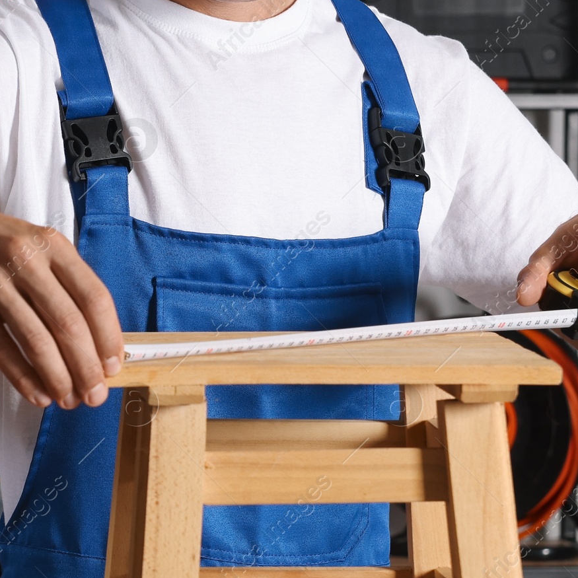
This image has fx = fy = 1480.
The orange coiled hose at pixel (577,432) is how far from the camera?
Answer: About 1.74m.
